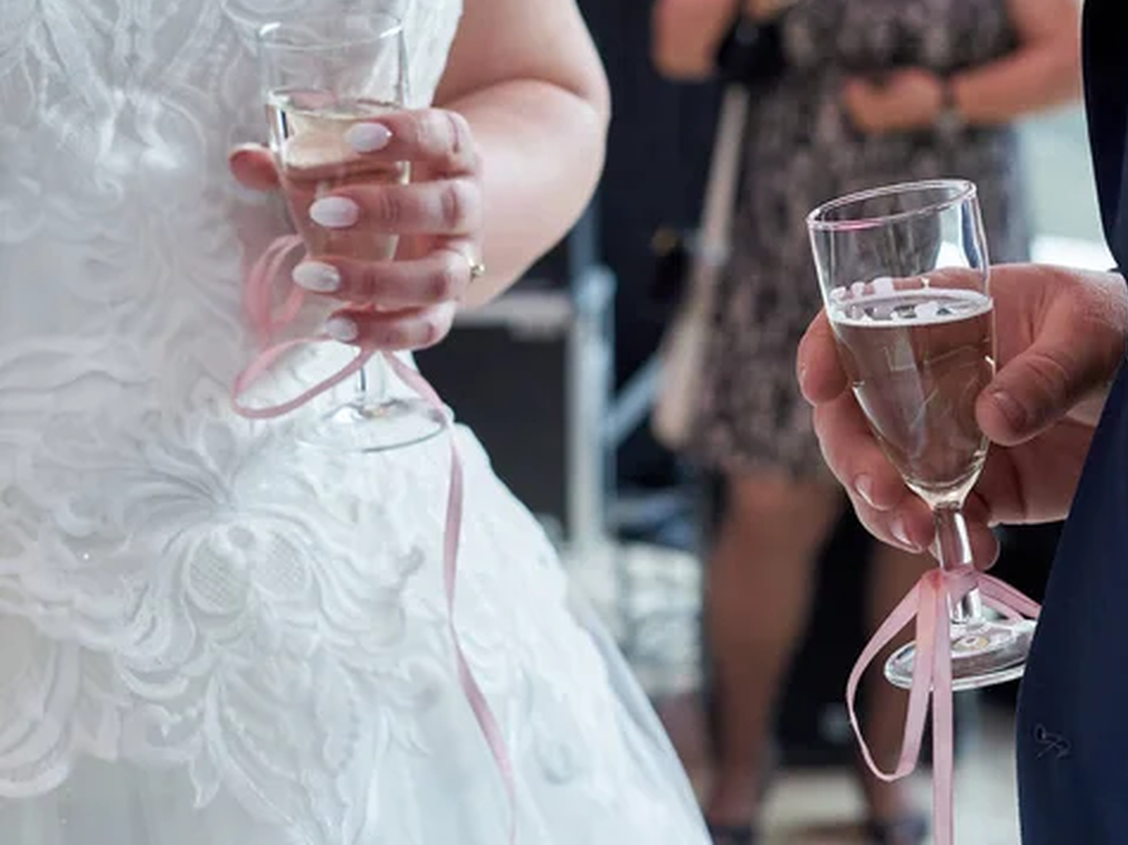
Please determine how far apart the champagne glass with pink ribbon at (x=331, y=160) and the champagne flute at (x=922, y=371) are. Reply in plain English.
As the crow flies, the champagne glass with pink ribbon at (x=331, y=160) to the champagne flute at (x=922, y=371) is 0.266 m.
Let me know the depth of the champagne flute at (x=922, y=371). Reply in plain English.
In camera coordinates, the champagne flute at (x=922, y=371) has a depth of 1.061 m.
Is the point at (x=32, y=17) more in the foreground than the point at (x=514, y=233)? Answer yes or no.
yes
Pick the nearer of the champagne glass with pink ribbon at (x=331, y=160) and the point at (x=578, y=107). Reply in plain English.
Comparing the champagne glass with pink ribbon at (x=331, y=160) and the point at (x=578, y=107), the smaller distance from the camera belongs to the champagne glass with pink ribbon at (x=331, y=160).
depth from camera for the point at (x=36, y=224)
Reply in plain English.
From where the picture was taken, the point at (x=36, y=224) is about 1.183 m away.
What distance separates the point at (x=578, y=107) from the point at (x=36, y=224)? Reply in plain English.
The straight-line distance between the point at (x=578, y=107) and the point at (x=36, y=224) is 0.323 m.
